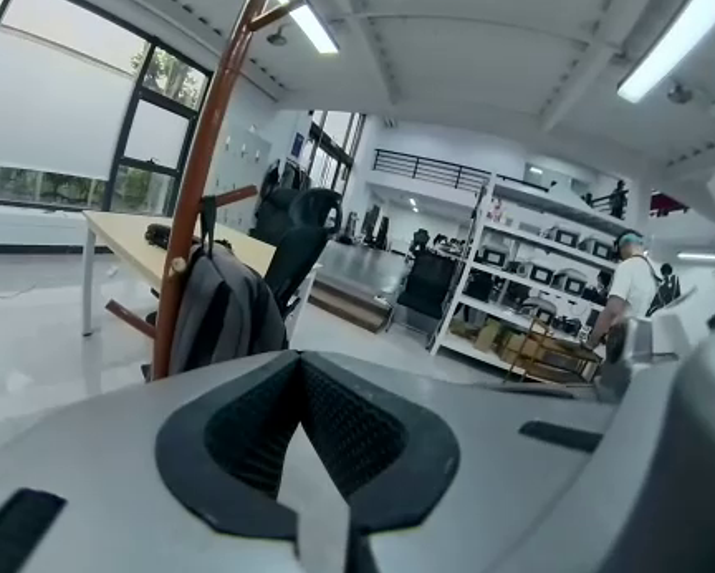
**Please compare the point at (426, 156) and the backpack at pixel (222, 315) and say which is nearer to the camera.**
backpack at pixel (222, 315)

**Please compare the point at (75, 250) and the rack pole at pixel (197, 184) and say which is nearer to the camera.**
rack pole at pixel (197, 184)

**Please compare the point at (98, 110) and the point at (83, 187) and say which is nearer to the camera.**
point at (98, 110)

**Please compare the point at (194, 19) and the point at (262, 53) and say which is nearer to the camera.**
point at (194, 19)

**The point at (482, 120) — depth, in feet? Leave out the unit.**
8.2

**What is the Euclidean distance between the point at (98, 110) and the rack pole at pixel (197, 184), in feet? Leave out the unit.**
9.5

